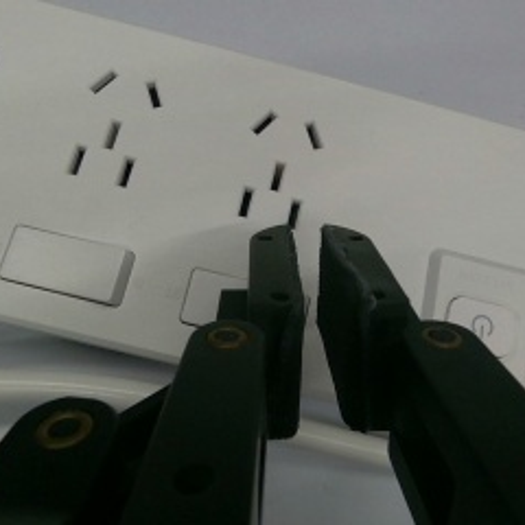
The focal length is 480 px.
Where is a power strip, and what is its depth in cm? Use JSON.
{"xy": [60, 154], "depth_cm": 12.0}
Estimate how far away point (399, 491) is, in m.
0.132
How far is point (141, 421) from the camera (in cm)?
6.5
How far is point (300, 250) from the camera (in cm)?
11.5
